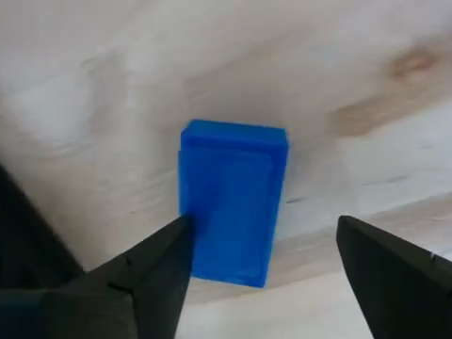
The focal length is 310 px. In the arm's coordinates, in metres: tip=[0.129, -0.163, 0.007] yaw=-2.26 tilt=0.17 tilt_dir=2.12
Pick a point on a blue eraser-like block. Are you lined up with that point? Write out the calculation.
Blue eraser-like block: at (232, 198)
Going straight down, the gripper lands at: (264, 226)
Offset right in the picture ≈ -0.011 m
Offset up in the picture ≈ 0.012 m
Picture right, in the arm's axes = (cos(yaw), sin(yaw)) = (cos(-2.26), sin(-2.26)) = (-0.636, -0.772)
Picture up, in the arm's axes = (-sin(yaw), cos(yaw)) = (0.772, -0.636)
Move = offset right × picture right + offset up × picture up = -0.011 × (-0.636, -0.772) + 0.012 × (0.772, -0.636) = (0.016, 0.001) m
Goal = tip + move = (0.129, -0.163) + (0.016, 0.001) = (0.145, -0.162) m
Length of the move = √(0.016² + 0.001²) = 0.016 m
Lined up (within 0.02 m)? 0.016 < 0.02, so yes
